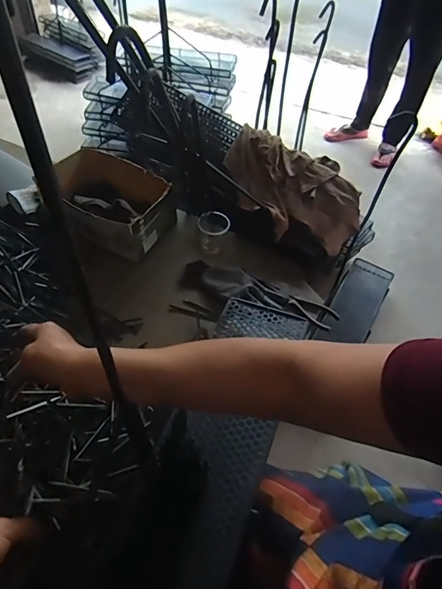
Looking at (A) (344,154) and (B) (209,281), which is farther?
(A) (344,154)

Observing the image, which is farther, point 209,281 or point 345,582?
point 209,281

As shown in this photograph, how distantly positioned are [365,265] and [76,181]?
1131mm

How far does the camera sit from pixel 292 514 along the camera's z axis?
1.885 feet

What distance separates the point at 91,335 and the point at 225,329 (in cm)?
26.3

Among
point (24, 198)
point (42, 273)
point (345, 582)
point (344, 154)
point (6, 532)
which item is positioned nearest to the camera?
point (6, 532)

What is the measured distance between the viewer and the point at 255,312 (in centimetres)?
69.7

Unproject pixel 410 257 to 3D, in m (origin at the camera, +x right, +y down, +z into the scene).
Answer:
(0.805, -0.168, 1.732)

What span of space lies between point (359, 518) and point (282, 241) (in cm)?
51.6

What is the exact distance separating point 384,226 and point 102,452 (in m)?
1.603

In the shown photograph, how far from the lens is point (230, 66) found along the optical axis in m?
2.004

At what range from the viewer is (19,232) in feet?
2.756

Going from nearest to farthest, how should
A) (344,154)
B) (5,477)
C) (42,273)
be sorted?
(5,477), (42,273), (344,154)

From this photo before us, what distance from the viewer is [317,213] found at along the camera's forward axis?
857 mm

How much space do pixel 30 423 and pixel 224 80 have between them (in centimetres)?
195.1

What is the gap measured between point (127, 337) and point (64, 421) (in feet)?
0.685

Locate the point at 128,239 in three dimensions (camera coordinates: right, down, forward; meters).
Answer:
(-0.207, -0.125, 0.854)

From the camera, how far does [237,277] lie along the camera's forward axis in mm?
815

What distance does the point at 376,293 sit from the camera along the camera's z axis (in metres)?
1.522

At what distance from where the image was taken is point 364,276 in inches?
60.47

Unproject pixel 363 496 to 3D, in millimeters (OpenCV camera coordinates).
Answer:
(186, 265, 552)

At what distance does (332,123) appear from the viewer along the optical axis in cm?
259.5
